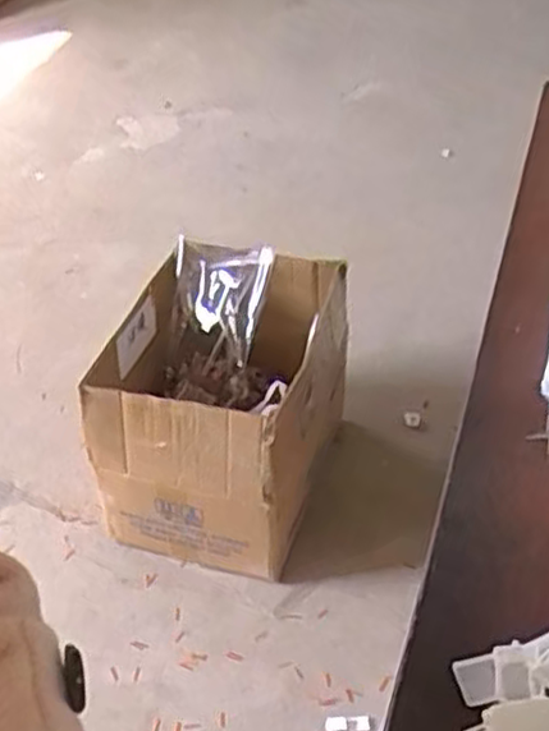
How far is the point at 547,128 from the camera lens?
702 mm

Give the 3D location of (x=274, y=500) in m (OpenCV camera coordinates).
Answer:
(0.000, 0.180, 1.136)

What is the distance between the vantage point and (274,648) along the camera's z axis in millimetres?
1169

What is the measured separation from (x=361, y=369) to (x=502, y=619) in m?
1.38

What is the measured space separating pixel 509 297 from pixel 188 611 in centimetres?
80.1

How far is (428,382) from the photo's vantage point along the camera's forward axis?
61.29 inches

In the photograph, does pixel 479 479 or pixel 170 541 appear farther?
pixel 170 541

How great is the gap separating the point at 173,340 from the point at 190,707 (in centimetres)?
56.0

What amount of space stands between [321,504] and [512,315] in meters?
0.98

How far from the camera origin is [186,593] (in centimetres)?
123.9

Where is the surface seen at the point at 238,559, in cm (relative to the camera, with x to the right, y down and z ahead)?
(-5.1, 28.0, 122.1)

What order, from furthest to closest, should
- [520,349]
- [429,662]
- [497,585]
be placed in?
[520,349]
[497,585]
[429,662]

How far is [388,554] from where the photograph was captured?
4.680ft

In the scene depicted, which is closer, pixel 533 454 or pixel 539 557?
pixel 539 557

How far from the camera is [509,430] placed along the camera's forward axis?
0.46 metres

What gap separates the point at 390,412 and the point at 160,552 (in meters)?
0.53

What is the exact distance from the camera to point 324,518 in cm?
147.4

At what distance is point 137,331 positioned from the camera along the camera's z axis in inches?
50.12

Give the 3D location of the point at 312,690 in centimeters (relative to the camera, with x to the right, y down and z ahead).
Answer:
(5.3, 43.7, 111.8)

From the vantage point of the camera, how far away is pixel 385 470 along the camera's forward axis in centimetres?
143.8

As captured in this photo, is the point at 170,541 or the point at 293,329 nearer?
the point at 170,541

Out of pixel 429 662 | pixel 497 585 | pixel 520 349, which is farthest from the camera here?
pixel 520 349

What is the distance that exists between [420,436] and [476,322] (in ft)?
0.79
